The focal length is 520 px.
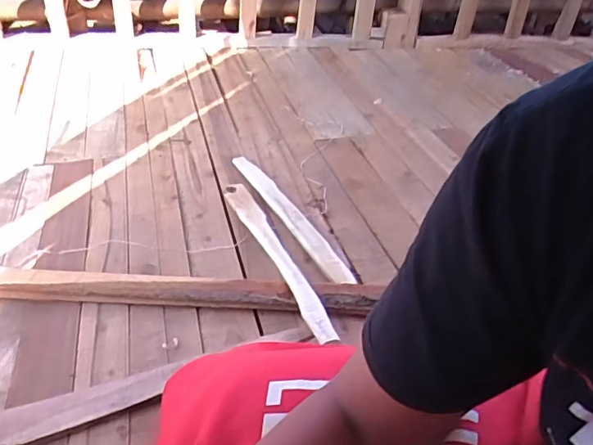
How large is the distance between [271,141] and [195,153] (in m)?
0.193

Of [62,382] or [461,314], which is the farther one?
[62,382]

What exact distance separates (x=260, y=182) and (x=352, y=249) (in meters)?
0.271

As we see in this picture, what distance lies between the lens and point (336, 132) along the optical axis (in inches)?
53.60

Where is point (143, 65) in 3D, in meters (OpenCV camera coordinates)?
(-0.474, -0.486, 1.621)

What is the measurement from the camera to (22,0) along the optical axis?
1603mm

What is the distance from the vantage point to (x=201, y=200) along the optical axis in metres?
1.065

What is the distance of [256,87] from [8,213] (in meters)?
0.795

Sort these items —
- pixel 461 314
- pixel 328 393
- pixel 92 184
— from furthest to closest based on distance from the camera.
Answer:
pixel 92 184, pixel 328 393, pixel 461 314

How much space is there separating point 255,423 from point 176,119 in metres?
1.015

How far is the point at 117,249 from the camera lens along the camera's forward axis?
93.1cm

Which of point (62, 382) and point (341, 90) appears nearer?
point (62, 382)

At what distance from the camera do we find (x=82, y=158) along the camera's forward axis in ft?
3.795

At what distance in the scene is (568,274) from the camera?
0.818 ft

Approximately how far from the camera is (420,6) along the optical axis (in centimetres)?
183.8

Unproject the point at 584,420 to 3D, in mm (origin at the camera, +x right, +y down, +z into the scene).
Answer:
(150, 104, 273)

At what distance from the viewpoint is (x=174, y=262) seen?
91.4cm

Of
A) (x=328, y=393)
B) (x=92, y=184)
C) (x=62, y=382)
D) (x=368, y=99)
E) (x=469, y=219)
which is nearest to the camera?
(x=469, y=219)

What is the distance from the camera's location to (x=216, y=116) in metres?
1.374

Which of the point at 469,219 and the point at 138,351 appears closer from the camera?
the point at 469,219

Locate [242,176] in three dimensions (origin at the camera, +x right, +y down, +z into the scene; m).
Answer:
(-0.118, -0.102, 1.151)

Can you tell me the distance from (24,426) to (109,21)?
4.682 ft

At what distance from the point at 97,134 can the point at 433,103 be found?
0.907 metres
